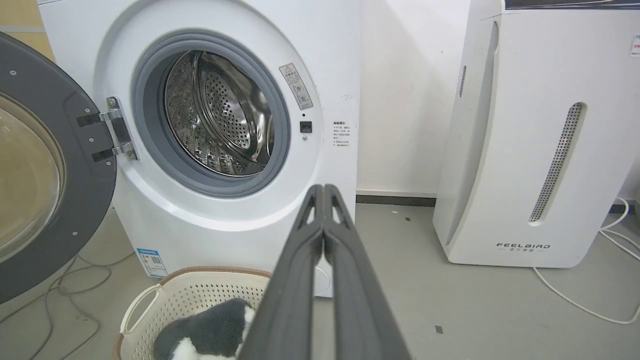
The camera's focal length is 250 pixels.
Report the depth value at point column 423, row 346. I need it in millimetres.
551 mm.
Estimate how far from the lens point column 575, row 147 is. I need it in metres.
0.516 m.
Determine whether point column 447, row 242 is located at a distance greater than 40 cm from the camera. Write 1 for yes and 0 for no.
1
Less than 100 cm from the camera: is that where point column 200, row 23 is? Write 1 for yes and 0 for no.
1
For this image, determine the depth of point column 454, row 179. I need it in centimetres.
70.8 cm.
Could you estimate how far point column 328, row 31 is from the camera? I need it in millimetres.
373 mm.
